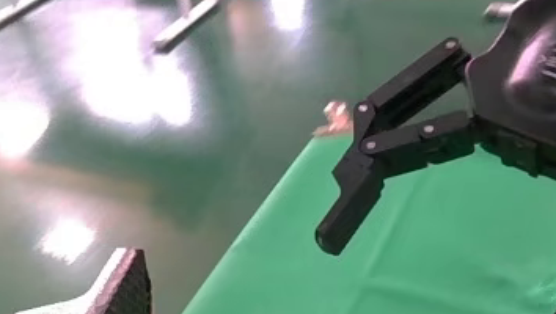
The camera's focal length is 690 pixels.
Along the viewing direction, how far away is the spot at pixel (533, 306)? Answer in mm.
around 634 millimeters

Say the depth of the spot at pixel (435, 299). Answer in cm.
around 65.6 centimeters

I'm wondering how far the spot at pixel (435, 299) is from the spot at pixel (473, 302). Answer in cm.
around 3.7 centimeters

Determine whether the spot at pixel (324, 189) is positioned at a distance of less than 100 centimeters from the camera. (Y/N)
Y

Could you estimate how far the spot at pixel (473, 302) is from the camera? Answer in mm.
around 648 millimeters

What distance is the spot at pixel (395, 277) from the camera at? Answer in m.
around 0.686 meters

